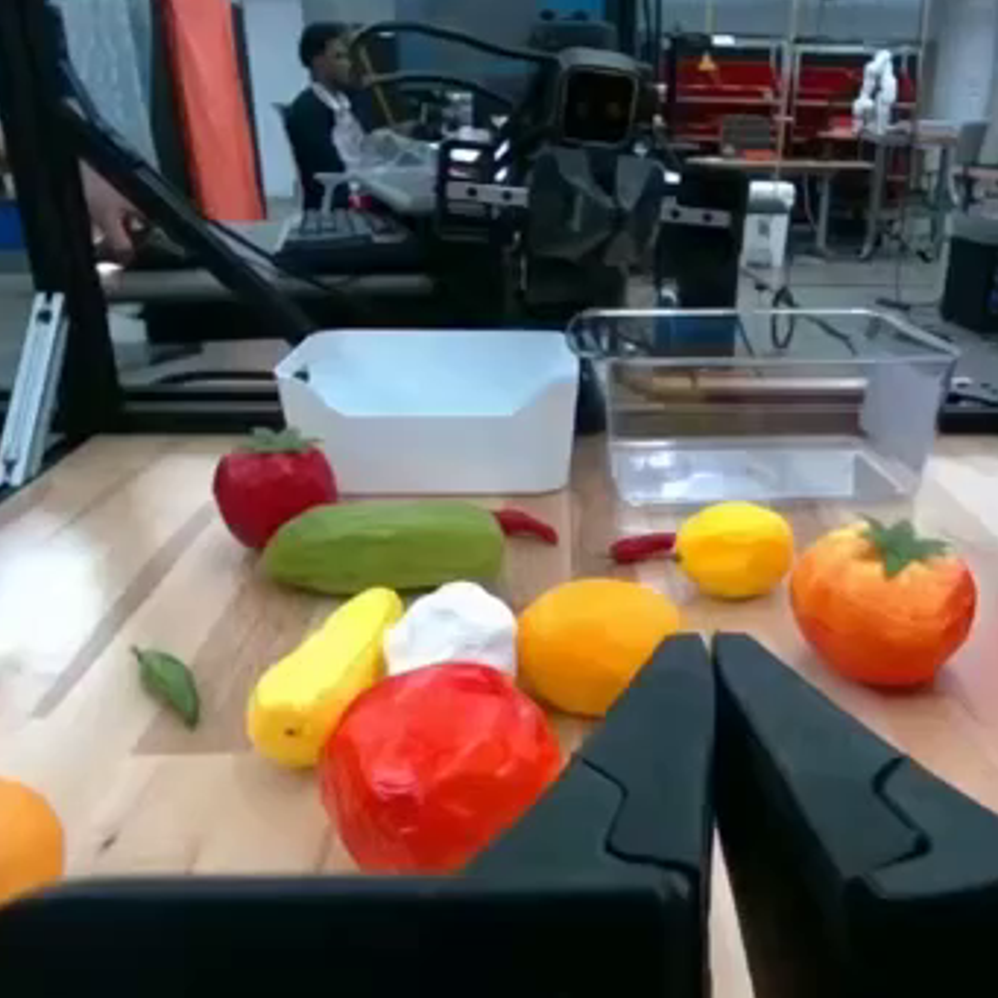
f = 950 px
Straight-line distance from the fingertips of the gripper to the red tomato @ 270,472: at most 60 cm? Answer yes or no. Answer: yes
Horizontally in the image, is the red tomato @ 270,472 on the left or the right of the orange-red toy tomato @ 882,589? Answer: left
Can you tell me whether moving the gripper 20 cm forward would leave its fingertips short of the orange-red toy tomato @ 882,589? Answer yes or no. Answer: yes
